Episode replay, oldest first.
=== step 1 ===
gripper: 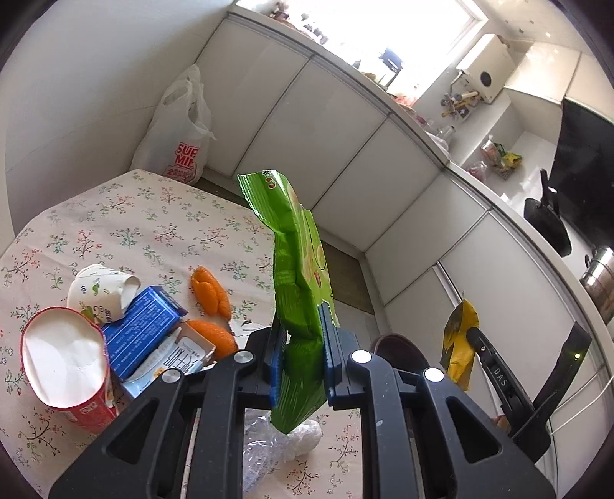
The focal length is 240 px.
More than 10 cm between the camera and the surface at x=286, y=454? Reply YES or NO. YES.
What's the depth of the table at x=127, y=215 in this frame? 32.7 cm.
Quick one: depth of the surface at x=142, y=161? 65.0 cm.
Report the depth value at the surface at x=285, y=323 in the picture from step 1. 9.0 cm.
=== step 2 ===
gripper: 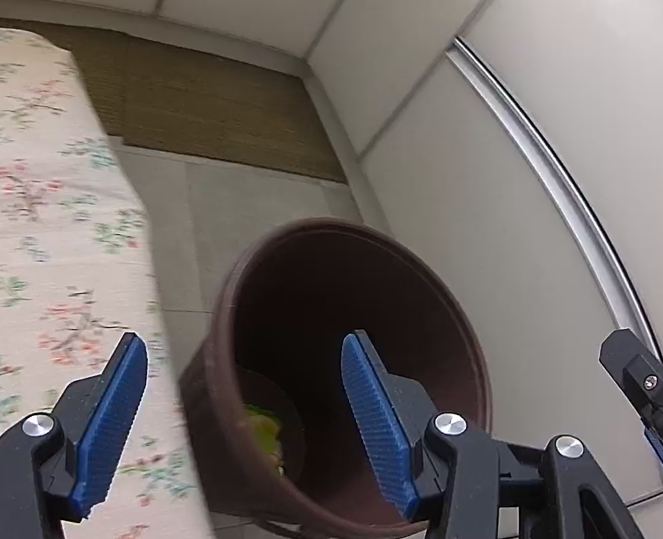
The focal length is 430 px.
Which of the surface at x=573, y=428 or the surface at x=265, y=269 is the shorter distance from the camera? The surface at x=265, y=269.
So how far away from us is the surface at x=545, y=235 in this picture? 51.8 cm.
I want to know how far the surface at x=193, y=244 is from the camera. 63.2 cm.
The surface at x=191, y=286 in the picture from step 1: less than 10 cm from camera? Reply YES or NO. NO.
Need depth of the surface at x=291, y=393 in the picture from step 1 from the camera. 9.2 cm.
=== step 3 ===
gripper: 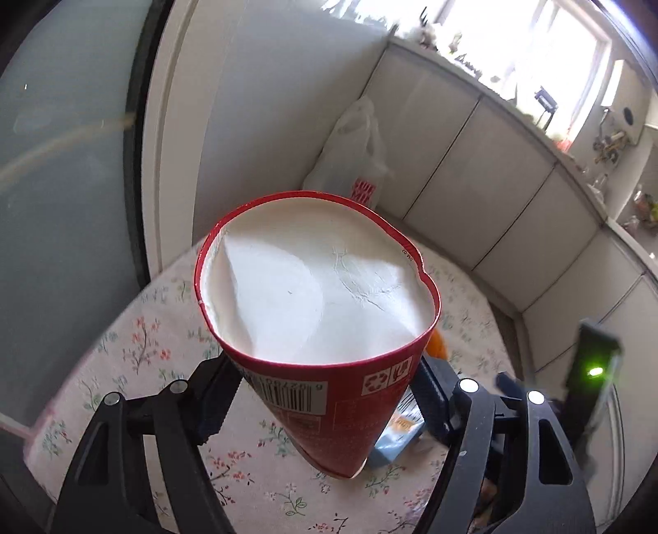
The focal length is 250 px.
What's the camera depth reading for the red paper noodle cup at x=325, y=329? 8.2 cm.
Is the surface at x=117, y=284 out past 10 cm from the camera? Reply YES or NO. YES.
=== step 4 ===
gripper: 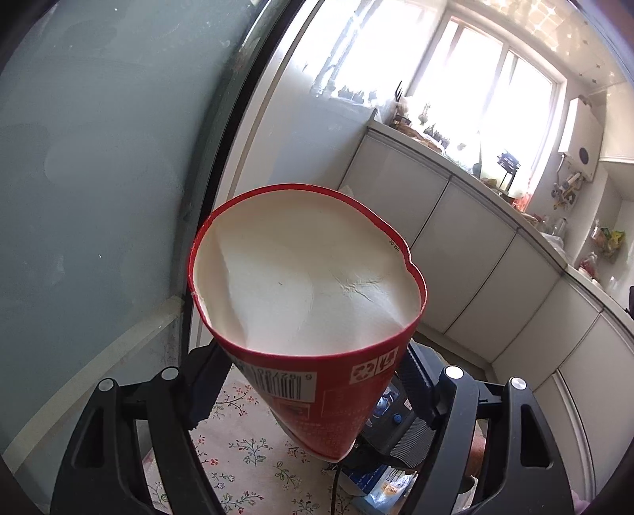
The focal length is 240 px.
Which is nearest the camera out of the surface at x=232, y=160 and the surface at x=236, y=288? The surface at x=236, y=288.
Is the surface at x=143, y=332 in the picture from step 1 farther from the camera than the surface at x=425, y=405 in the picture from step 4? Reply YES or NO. YES.
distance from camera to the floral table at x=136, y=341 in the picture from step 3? 19.4 cm.
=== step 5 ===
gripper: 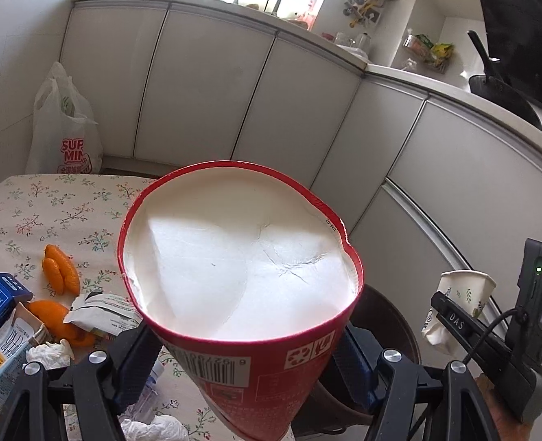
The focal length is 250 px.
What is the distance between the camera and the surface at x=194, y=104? 84.6 cm.
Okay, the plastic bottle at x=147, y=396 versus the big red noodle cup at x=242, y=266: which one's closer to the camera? The big red noodle cup.
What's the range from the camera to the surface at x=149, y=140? 88.1 cm.
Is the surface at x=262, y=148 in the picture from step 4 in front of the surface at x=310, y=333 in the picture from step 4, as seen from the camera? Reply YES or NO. NO.
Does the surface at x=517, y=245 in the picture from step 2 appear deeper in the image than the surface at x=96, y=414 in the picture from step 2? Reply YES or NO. YES.
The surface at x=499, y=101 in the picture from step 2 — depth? 57.3 cm.
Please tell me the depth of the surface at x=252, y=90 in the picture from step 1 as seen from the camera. 75.0 cm.
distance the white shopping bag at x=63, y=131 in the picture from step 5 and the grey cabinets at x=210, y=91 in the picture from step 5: 54.5 cm.
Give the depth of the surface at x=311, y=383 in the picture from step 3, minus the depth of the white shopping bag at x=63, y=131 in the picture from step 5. -51.1 cm.
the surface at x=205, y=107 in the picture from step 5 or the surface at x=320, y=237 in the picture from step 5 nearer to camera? The surface at x=320, y=237 in the picture from step 5.
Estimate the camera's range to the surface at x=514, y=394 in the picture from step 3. 16.8 cm.
